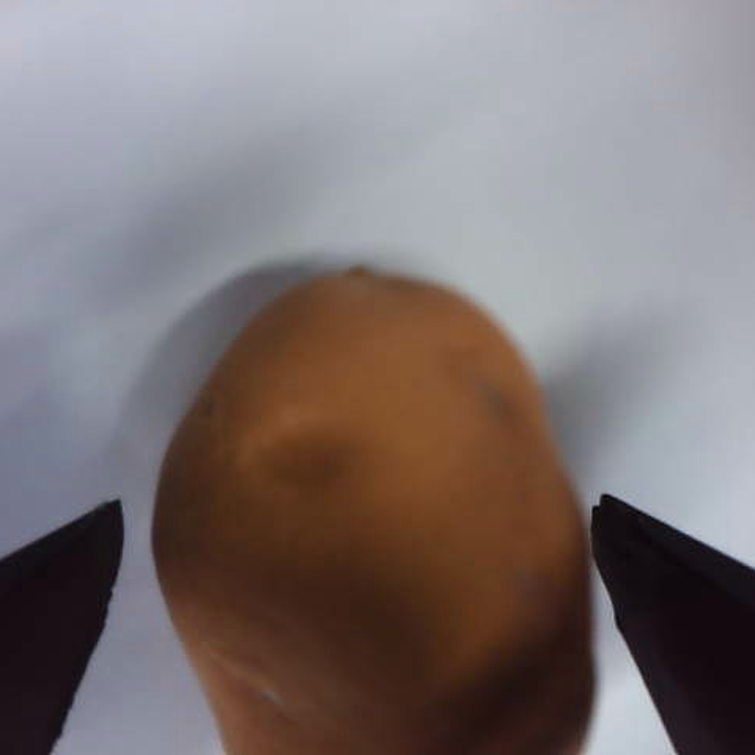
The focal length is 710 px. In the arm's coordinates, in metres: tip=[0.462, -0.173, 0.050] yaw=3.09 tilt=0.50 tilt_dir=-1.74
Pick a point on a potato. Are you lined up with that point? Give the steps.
Potato: pixel (373, 521)
Spot straight below the gripper: (360, 522)
Gap right in the image ≈ 0.001 m
Gap up in the image ≈ 0.002 m
Image right, in the arm's axes = (cos(yaw), sin(yaw)) = (cos(3.09), sin(3.09)) = (-0.999, 0.052)
Image up, in the arm's axes = (-sin(yaw), cos(yaw)) = (-0.052, -0.999)
Move = gap right × image right + gap up × image up = 0.001 × (-0.999, 0.052) + 0.002 × (-0.052, -0.999) = (-0.001, -0.002) m
Goal = tip + move = (0.462, -0.173) + (-0.001, -0.002) = (0.461, -0.175) m
Length of the move = √((-0.001)² + (-0.002)²) = 0.002 m
Lined up (within 0.02 m)? 0.002 < 0.02, so yes
